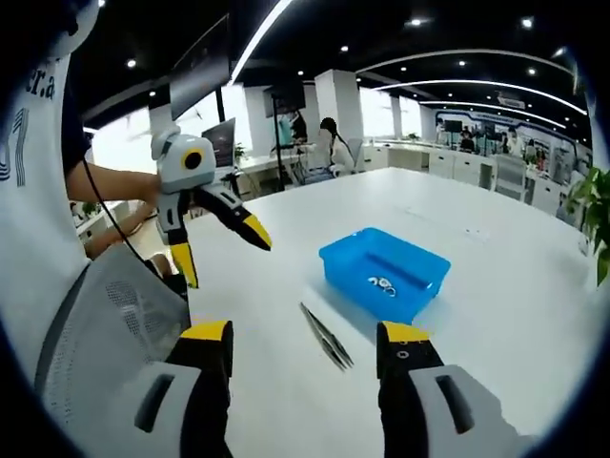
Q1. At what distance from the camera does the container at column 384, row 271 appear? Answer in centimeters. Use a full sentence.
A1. Looking through the camera, the container at column 384, row 271 is about 31.2 cm away.

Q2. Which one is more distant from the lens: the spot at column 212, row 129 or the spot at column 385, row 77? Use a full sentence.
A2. Ranking the spot at column 212, row 129 and the spot at column 385, row 77 by depth, the farther comes out as the spot at column 385, row 77.

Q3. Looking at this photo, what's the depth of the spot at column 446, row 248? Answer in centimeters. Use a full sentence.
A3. The image puts the spot at column 446, row 248 at a depth of 34.0 cm.

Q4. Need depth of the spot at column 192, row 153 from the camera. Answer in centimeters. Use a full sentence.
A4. In this image, the depth of the spot at column 192, row 153 is roughly 19.1 cm.

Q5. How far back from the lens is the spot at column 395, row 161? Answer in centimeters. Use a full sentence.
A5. From the lens, the spot at column 395, row 161 is about 290.2 cm away.

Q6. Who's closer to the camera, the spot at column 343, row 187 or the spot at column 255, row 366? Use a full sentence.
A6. Looking at the spot at column 343, row 187 and the spot at column 255, row 366, the camera sits closer to the spot at column 255, row 366.

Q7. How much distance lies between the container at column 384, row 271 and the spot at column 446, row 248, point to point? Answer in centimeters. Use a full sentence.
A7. The vector from the container at column 384, row 271 to the spot at column 446, row 248 has a length of 16.4 cm.

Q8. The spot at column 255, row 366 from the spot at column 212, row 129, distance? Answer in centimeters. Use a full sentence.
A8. The distance separating the spot at column 255, row 366 and the spot at column 212, row 129 is roughly 103.7 cm.

